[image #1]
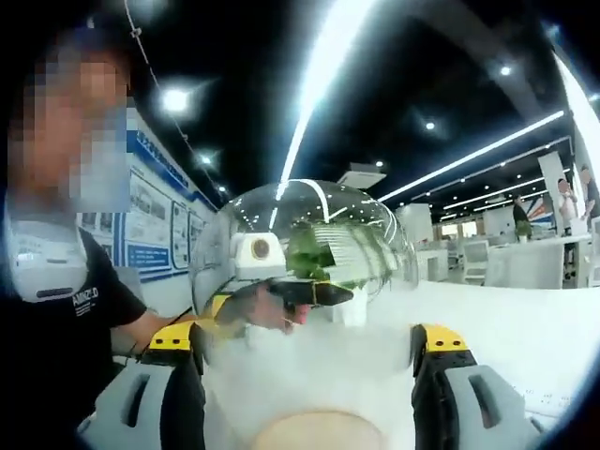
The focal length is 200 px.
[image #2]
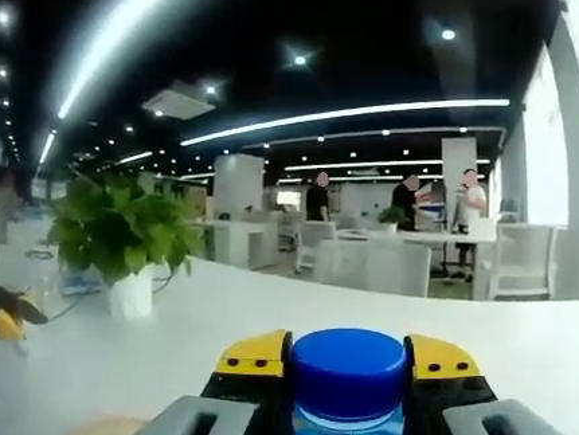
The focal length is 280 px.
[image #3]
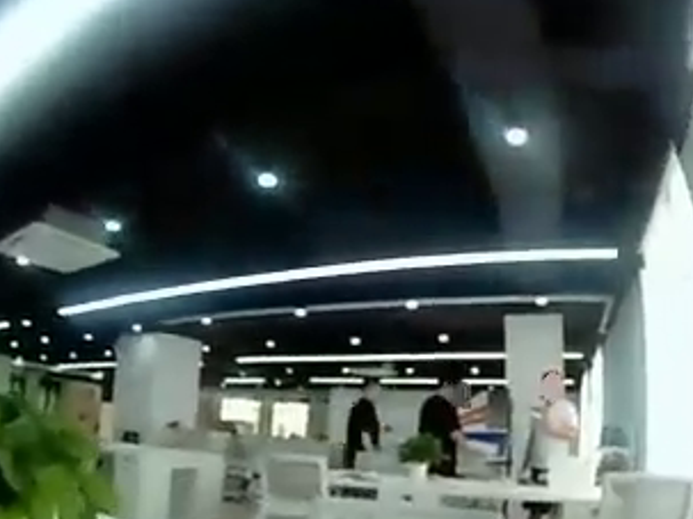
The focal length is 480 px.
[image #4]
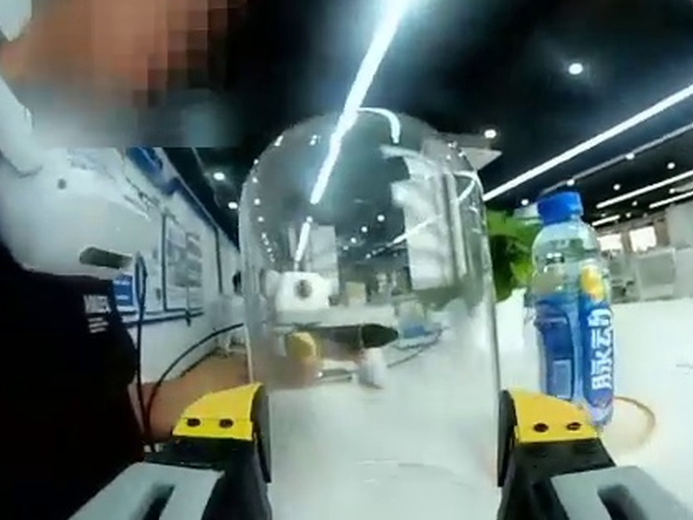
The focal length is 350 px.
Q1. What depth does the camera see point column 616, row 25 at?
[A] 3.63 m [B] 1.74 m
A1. [B]

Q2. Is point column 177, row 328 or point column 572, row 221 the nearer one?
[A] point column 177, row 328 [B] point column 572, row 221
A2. [B]

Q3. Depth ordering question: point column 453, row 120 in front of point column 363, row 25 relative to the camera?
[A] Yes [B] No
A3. [B]

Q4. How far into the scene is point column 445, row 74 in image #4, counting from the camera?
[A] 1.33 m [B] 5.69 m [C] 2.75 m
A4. [C]

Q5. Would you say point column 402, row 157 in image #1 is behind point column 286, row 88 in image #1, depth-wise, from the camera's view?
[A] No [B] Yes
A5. [B]

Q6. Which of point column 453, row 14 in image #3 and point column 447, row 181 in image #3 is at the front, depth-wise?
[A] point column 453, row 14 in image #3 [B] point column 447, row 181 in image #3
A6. [A]

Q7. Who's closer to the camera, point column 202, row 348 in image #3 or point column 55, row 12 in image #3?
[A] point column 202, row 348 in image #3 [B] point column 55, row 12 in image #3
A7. [B]

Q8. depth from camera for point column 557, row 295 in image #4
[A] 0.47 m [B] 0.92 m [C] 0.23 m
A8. [C]

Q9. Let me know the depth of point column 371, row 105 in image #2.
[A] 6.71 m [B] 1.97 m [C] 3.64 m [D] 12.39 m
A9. [C]

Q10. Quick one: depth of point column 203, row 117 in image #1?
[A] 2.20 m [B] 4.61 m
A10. [A]

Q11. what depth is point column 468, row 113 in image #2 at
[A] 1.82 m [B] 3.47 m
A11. [B]

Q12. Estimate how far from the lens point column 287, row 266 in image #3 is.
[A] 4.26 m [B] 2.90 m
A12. [A]

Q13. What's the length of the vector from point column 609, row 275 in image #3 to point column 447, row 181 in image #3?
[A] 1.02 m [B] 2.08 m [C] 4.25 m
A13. [B]

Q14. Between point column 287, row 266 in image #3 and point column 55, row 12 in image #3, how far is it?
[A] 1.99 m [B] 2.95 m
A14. [B]

